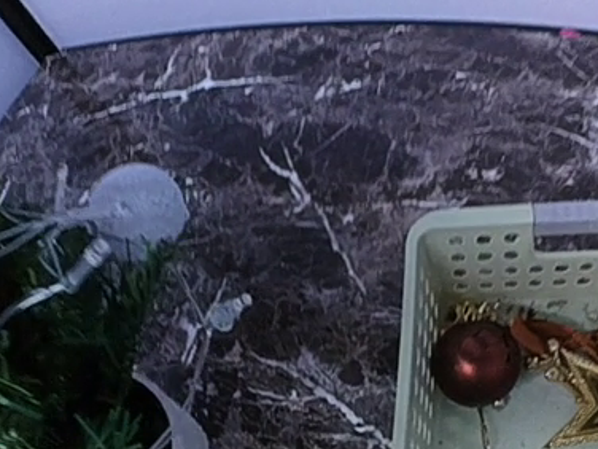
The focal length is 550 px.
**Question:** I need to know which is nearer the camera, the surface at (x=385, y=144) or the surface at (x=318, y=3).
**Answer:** The surface at (x=385, y=144)

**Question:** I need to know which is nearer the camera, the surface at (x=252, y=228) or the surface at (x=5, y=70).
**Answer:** The surface at (x=252, y=228)

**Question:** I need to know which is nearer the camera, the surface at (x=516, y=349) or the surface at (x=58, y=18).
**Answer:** The surface at (x=516, y=349)

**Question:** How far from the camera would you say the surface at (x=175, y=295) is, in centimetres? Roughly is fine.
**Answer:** About 41 centimetres

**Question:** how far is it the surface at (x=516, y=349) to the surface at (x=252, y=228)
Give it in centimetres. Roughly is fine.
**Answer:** About 22 centimetres

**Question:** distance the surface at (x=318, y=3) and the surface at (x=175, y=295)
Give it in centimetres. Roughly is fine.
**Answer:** About 34 centimetres

